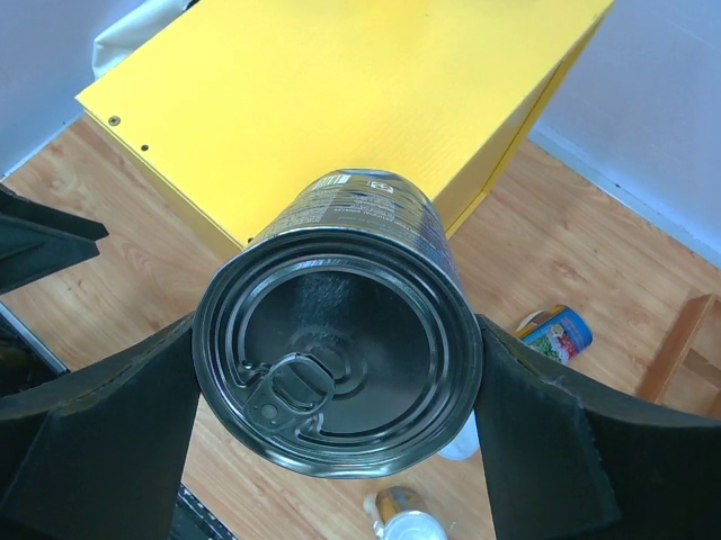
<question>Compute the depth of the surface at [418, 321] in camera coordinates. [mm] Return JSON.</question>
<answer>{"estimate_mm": 118}</answer>
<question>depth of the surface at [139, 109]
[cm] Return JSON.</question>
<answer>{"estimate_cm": 30.2}</answer>
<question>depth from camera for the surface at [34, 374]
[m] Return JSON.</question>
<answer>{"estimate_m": 0.567}</answer>
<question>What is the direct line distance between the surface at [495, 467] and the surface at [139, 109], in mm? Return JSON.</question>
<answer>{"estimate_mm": 312}</answer>
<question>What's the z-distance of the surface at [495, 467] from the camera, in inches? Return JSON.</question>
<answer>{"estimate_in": 4.4}</answer>
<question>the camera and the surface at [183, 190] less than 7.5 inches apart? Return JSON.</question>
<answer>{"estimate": false}</answer>
